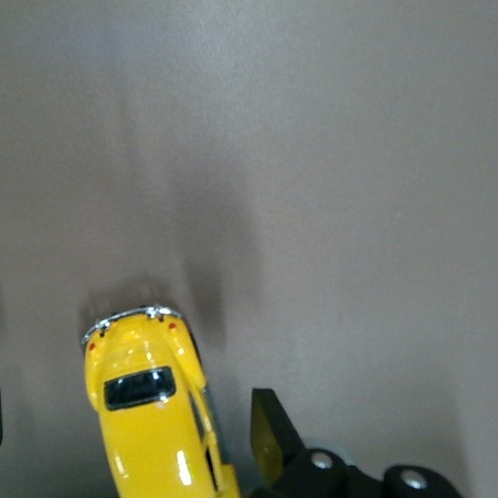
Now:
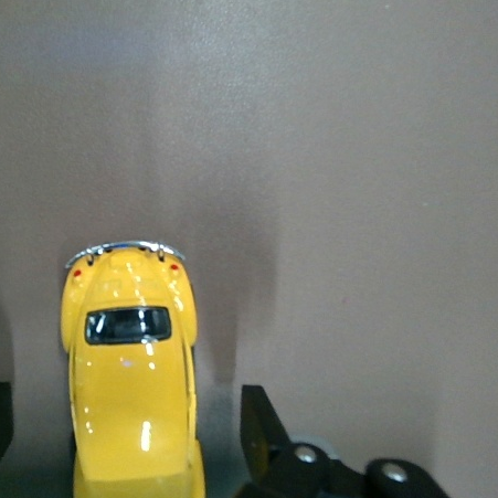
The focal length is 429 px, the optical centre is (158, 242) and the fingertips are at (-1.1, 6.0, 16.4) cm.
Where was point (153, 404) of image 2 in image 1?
[171, 452]
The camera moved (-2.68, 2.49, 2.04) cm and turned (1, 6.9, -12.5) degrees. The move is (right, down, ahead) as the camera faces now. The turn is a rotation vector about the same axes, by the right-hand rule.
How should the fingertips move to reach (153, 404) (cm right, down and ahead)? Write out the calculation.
Same point in image 1: (171, 452)
Lens distortion: small
With the camera's turn undone = (171, 452) rotated by (-1, -6.9, 12.5) degrees = (72, 456)
Parallax in x = 72 - 153 = -81 px
Pixels from centre = 72 - 158 = -86 px
Depth = (focal length · move right - pixels from centre · move ahead) / parallax = (429 · (-2.68) - (-86) · 2.04) / (-81) = (-1149.72 - (-175.44)) / (-81) = -974.28 / (-81) = 12.0 cm
Right of the camera = (x - centre x) · depth / focal length = (153 - 158) · 12.0 / 429 = -0.1 cm
Down from the camera = (y - centre y) · depth / focal length = (404 - 242) · 12.0 / 429 = 4.5 cm
From the fingertips = (right, down, depth) - fingertips = (-0.1, 4.5, 12.0) - (-1.1, 6.0, 16.4) = (1.0, -1.5, -4.4) cm
Is that point where the fingertips would close? no
